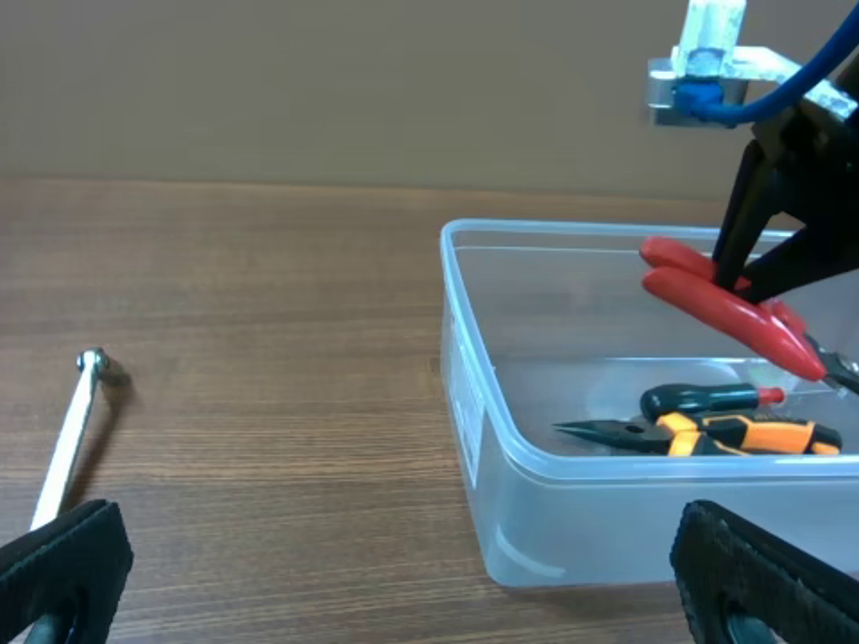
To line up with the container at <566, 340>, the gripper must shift right.
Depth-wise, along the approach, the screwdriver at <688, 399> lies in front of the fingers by 0.22 m.
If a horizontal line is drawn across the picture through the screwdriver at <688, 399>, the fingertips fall below it.
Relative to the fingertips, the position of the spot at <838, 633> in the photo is lower.
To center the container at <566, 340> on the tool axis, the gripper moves 0.11 m to the right and 0.11 m down.
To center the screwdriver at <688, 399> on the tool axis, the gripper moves 0.17 m to the right and 0.12 m down.
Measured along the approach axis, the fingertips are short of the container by 0.27 m.
